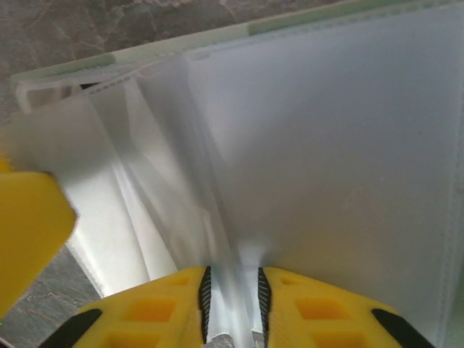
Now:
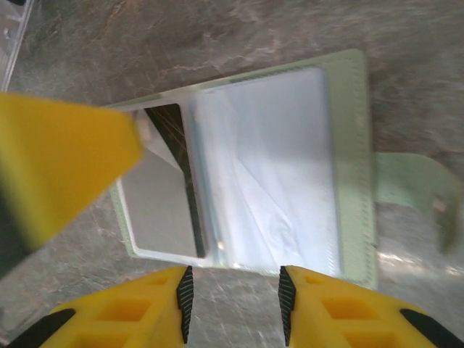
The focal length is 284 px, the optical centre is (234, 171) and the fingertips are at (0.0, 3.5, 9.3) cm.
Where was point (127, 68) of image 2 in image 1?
[55, 5]
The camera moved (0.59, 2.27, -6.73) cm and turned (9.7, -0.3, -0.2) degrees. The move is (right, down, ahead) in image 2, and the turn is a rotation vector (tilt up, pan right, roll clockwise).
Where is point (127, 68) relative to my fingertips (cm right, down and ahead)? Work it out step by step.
Same point in image 1: (55, 5)
Lens distortion: small
Corrected for the turn = (55, 5) rotated by (-9.7, 0.3, 0.2) degrees = (71, 64)
Shift in x = 71 - 127 = -56 px
Pixels from centre = 71 - 234 = -163 px
Depth = (focal length × move right - pixels from centre × move ahead) / shift = (284 × 0.59 - (-163) × (-6.73)) / (-56) = (167.56 - 1096.99) / (-56) = -929.43 / (-56) = 16.6 cm
Right of the camera = (x - centre x) × depth / focal length = (127 - 234) × 16.6 / 284 = -6.3 cm
Down from the camera = (y - centre y) × depth / focal length = (68 - 171) × 16.6 / 284 = -6.0 cm
Offset = (right, down, depth) - fingertips = (-6.3, -6.0, 16.6) - (0.0, 3.5, 9.3) = (-6.3, -9.5, 7.3) cm
If I closed now, would that point be between the fingertips? no
